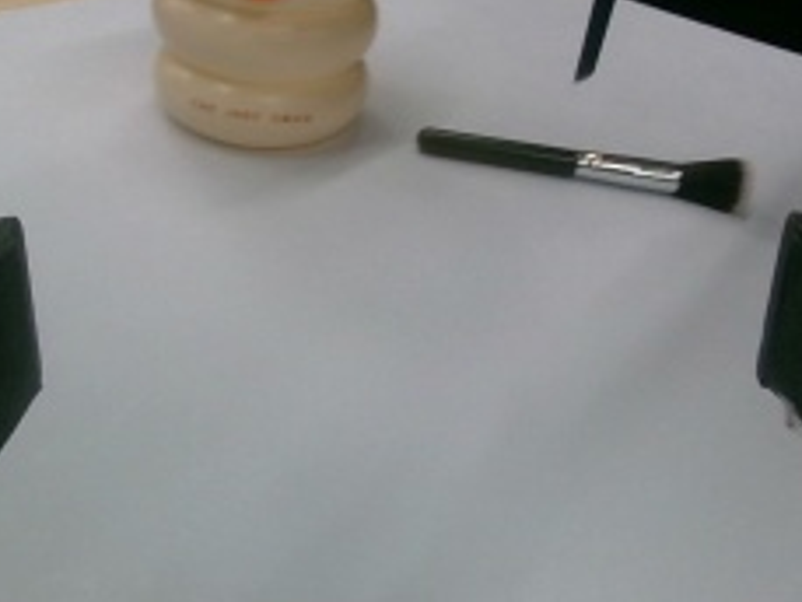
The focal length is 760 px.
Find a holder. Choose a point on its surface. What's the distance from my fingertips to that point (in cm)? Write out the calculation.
Where the fingertips would meet: at (387, 244), depth ≈ 11.4 cm
Holder: at (271, 12), depth ≈ 30.7 cm
Forward = object depth − fingertip depth = 30.7 − 11.4 = 19.3 cm
Right of the fingertips ≈ -3.0 cm
Down from the fingertips ≈ -8.1 cm
Straight-line distance = √(forward² + right² + down²) = √(19.3² + (-3.0)² + (-8.1)²) = 21.1 cm
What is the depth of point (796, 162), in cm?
38.8
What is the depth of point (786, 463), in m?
0.223
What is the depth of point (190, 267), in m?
0.273
